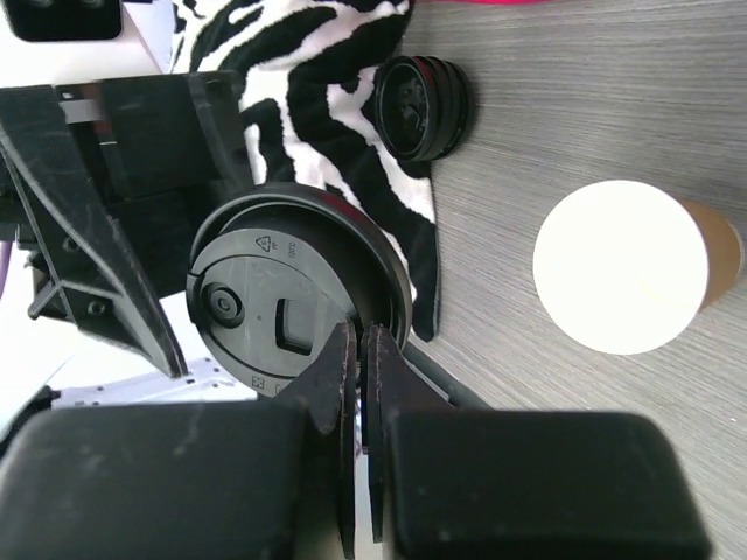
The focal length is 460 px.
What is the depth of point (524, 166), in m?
0.374
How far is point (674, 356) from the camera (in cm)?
29.4
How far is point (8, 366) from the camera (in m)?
0.327
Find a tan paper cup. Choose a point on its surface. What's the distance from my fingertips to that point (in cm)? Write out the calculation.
Where the fingertips would meet: at (366, 334), depth: about 14.9 cm
Tan paper cup: at (632, 259), depth: about 22.4 cm
Forward = object depth - fingertip depth = 22.4 - 14.9 = 7.5 cm
Right of the fingertips: about 13.0 cm
Down from the fingertips: about -2.8 cm
Distance = sqrt(forward^2 + right^2 + down^2) = sqrt(7.5^2 + 13.0^2 + (-2.8)^2) = 15.3 cm
